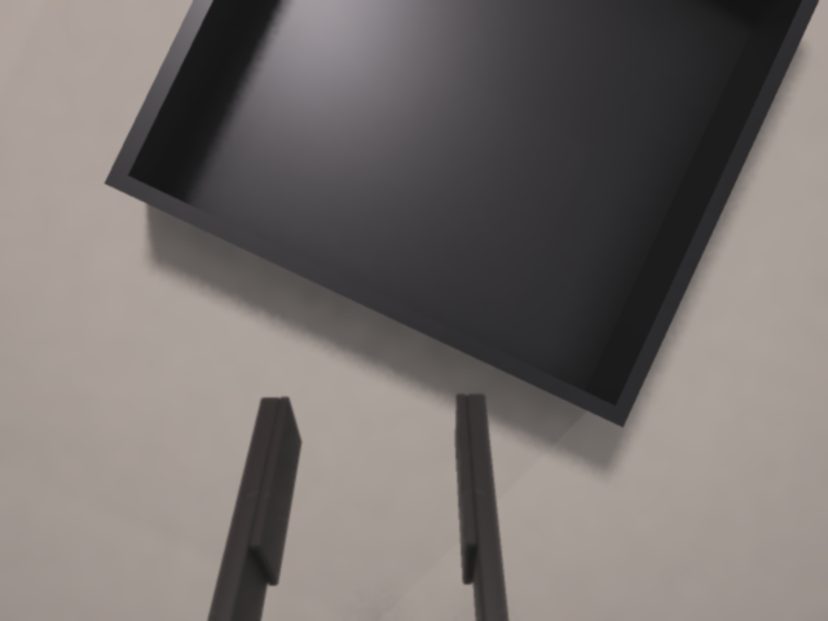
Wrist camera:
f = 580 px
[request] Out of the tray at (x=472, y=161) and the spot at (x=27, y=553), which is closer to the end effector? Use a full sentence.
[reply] In the comparison of the tray and the spot at (x=27, y=553), the gripper's nearest is the tray.
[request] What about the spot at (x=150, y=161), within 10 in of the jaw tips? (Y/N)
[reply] Y
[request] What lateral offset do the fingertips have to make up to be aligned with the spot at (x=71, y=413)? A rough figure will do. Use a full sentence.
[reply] The left/right displacement of the spot at (x=71, y=413) relative to the tool tip is 5 in to the left.
